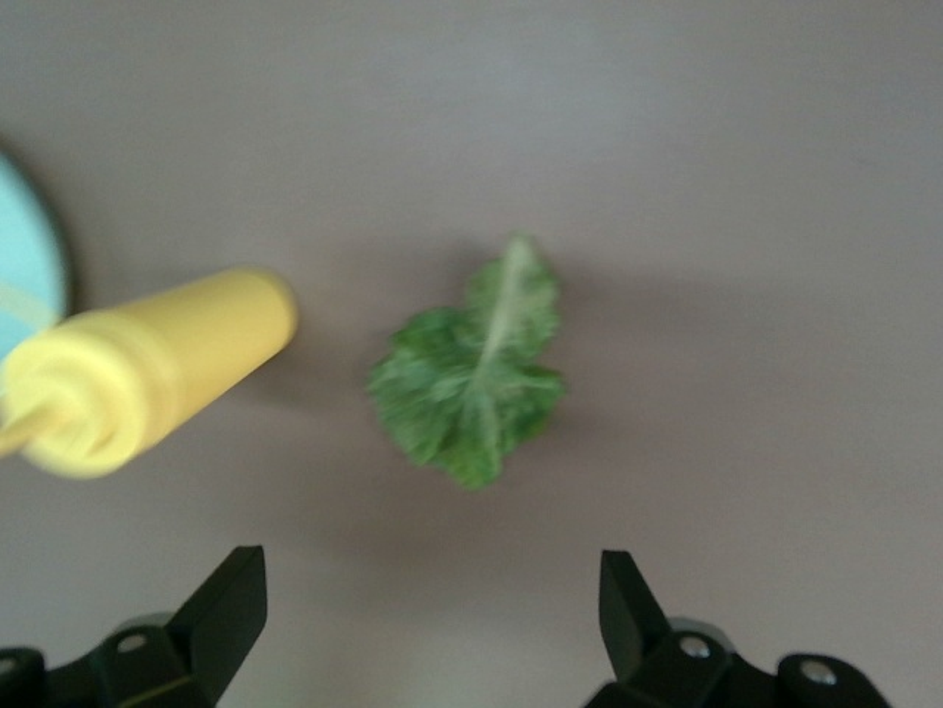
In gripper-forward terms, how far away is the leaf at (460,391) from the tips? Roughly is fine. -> roughly 19cm
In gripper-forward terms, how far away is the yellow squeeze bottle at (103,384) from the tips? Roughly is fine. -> roughly 6cm
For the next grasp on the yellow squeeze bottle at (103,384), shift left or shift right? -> left
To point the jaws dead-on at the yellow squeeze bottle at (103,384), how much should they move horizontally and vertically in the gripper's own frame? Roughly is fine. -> left 13cm and up 4cm
